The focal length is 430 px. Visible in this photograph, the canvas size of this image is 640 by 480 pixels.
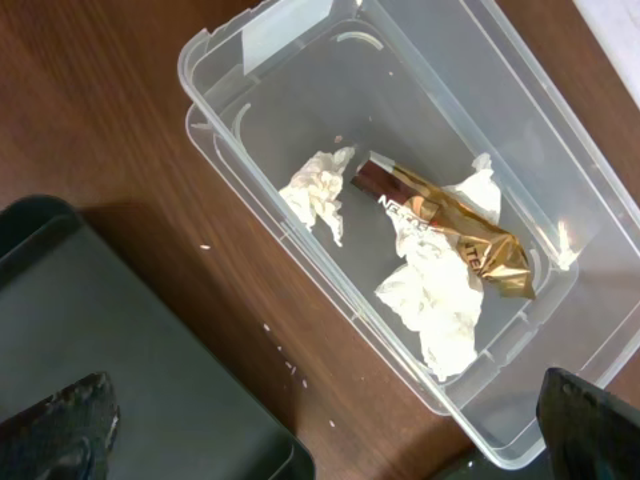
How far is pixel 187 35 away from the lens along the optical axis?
0.334m

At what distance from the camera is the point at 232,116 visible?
1.106 feet

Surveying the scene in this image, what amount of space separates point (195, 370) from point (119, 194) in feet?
0.464

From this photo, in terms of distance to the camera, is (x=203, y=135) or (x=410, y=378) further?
(x=410, y=378)

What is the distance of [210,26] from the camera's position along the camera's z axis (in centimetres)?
33.8

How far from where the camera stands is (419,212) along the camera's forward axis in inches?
12.65

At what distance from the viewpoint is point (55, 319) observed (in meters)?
0.307

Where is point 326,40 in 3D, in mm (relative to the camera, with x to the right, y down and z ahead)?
(5, -163, 355)

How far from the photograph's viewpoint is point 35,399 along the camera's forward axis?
0.302 meters

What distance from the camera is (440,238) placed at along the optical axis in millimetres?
329

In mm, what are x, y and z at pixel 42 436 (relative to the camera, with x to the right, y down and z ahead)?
(-46, 32, 72)

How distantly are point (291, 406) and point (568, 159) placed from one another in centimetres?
28.0

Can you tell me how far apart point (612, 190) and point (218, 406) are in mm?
321

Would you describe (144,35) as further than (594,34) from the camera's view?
No

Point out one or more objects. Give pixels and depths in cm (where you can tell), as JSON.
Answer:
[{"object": "wrapper", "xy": [464, 240], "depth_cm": 32.7}, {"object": "clear tub", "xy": [214, 56]}]

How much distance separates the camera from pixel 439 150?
1.216 feet

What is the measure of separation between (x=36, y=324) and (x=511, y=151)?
0.386m

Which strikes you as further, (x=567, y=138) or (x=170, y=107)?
(x=170, y=107)
